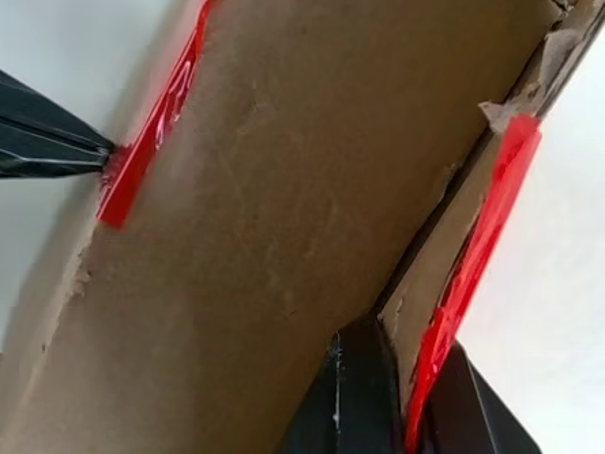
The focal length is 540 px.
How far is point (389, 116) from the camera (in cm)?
9.8
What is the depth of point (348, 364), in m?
0.07
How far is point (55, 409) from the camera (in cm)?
8.4
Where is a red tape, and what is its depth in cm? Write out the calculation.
Location: (487, 231)
Edge pixels: (405, 436), (528, 116)
Size in pixels = sqrt((528 - 405)^2 + (436 - 116)^2) = 343 px
True size: about 4.1 cm
Distance = focal length * true size / size in pixels = 540 * 4.1 / 343 = 6.5 cm
